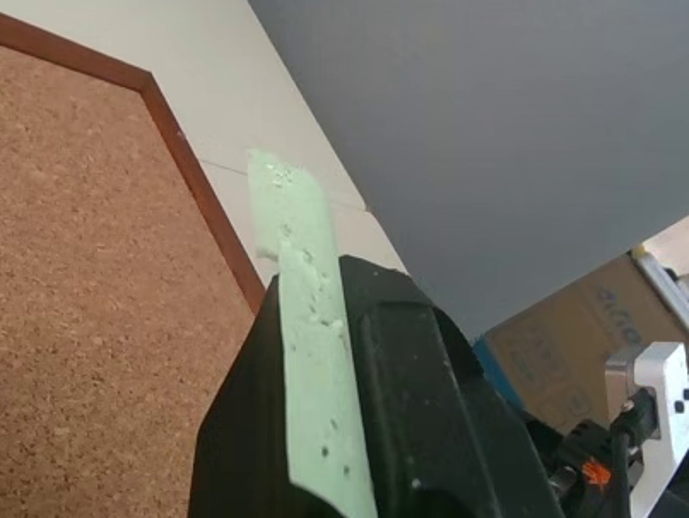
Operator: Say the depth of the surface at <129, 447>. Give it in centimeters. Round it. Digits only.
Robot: 19
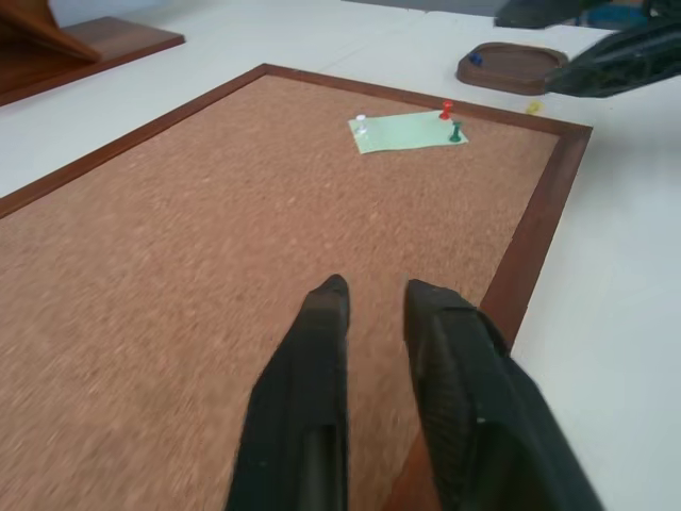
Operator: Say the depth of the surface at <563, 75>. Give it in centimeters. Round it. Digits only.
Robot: 18
